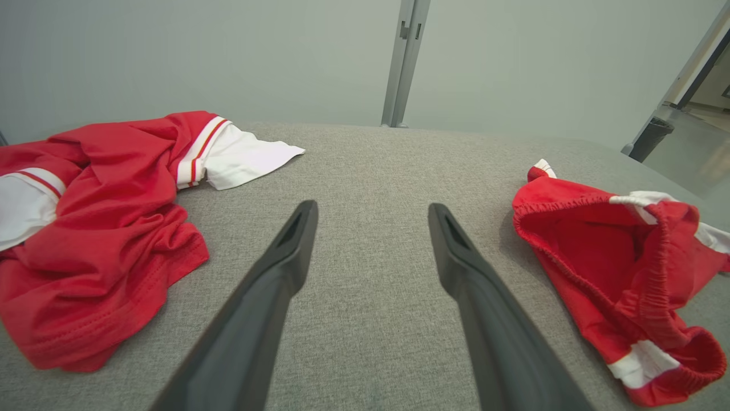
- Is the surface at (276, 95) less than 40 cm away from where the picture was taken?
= No
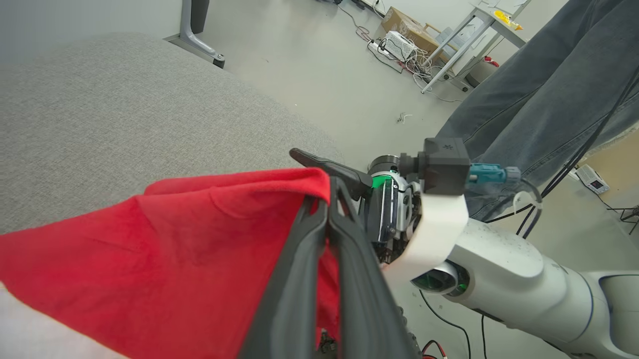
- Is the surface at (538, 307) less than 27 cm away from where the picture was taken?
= Yes
